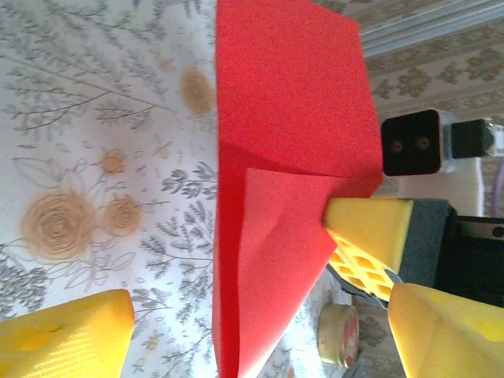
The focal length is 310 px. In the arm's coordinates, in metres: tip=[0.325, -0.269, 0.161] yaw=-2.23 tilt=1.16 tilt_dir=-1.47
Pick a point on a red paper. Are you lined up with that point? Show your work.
Red paper: pixel (296, 112)
Where the gripper would land if lowered straight down: (34, 286)
Offset right in the picture ≈ 0.037 m
Offset up in the picture ≈ 0.079 m
Picture right, in the arm's axes = (cos(yaw), sin(yaw)) = (cos(-2.23), sin(-2.23)) = (-0.612, -0.790)
Picture up, in the arm's axes = (-sin(yaw), cos(yaw)) = (0.790, -0.612)
Move = offset right · picture right + offset up · picture up = 0.037 · (-0.612, -0.790) + 0.079 · (0.790, -0.612) = (0.040, -0.078) m
New position = tip + move = (0.325, -0.269) + (0.040, -0.078) = (0.365, -0.347) m
Distance to move = √(0.040² + (-0.078)²) = 0.088 m
Lined up (within 0.02 m)? 0.088 ≥ 0.02, so no
